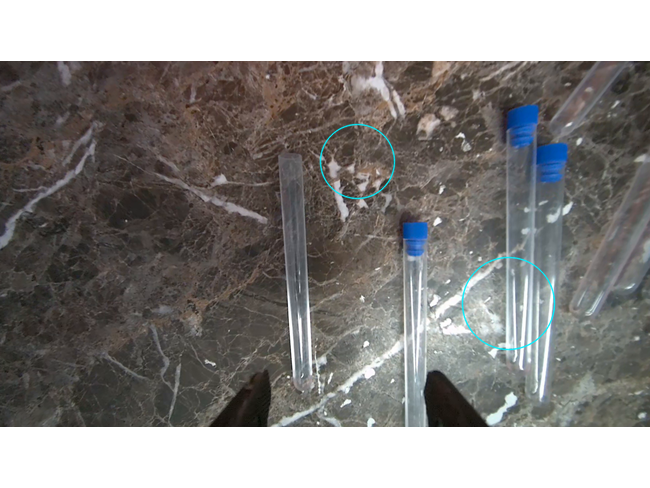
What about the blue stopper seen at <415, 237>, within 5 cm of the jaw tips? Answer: No
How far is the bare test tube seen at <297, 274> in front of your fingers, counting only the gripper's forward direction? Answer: 8.3 cm
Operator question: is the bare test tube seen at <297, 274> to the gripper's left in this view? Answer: Yes
